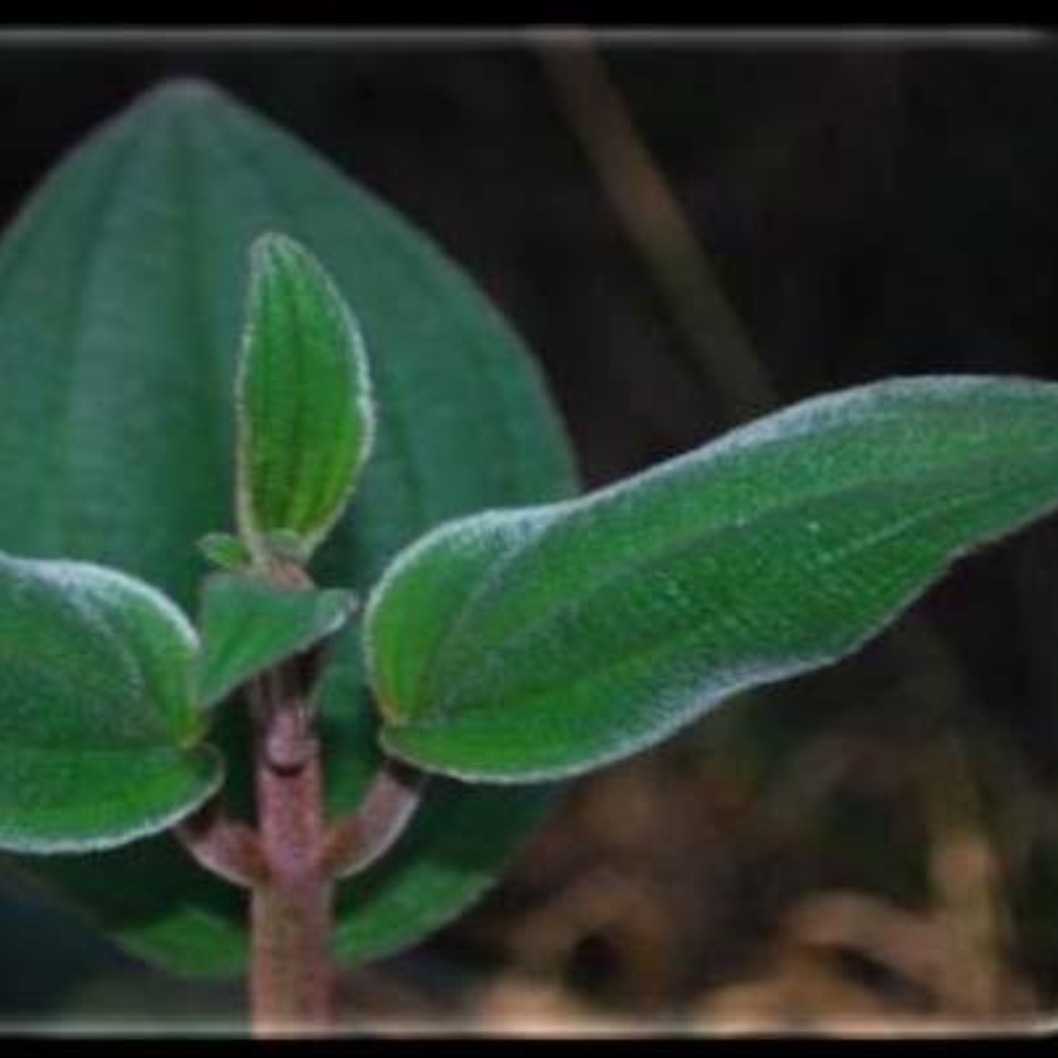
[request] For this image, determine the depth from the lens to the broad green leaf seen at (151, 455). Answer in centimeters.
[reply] The camera is 48 cm from the broad green leaf seen at (151, 455).
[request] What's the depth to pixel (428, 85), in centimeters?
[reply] That's 67 cm.
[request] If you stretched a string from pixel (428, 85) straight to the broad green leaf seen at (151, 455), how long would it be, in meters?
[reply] Approximately 0.20 m.
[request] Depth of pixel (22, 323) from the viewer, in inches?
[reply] Close to 19 in.
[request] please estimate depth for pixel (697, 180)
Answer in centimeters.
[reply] 64 cm from the camera.
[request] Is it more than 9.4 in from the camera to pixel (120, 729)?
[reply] Yes.
